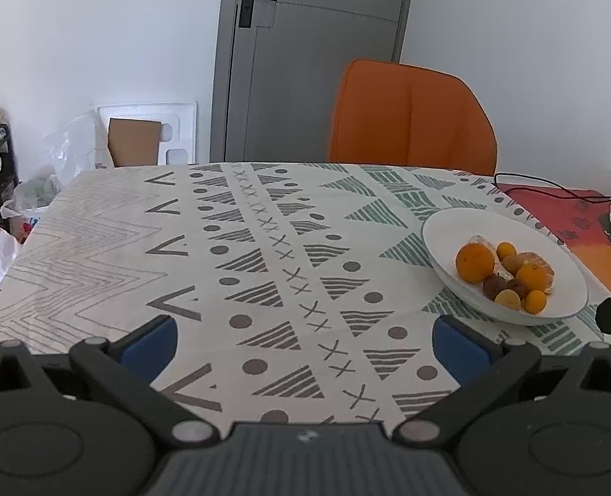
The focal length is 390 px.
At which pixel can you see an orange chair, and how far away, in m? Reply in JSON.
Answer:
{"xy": [409, 118], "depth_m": 0.900}

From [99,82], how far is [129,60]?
166 millimetres

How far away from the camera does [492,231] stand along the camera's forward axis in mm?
449

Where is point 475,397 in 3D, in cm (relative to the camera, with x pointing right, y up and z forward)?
(3.4, -3.1, 6.9)

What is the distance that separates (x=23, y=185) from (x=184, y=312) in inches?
60.93

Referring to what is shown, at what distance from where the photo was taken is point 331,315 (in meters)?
0.328

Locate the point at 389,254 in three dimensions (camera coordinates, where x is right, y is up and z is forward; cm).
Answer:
(9.1, -0.8, 41.4)

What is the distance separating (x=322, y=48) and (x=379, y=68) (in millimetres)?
912

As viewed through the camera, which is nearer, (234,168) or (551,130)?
(234,168)

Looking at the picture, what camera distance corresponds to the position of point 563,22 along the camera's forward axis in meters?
0.813

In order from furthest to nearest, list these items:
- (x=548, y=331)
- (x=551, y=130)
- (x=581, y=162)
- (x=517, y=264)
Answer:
(x=551, y=130), (x=581, y=162), (x=517, y=264), (x=548, y=331)

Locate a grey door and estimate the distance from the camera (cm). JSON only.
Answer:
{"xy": [321, 18], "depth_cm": 152.2}

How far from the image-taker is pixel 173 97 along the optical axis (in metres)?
1.553

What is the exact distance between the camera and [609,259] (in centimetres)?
49.7

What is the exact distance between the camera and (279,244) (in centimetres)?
39.7

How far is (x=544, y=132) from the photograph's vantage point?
38.66 inches

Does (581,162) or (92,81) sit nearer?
(581,162)

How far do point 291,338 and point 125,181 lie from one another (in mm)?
338

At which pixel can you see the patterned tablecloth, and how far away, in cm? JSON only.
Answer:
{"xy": [227, 254], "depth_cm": 37.5}

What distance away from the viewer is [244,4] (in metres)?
1.398
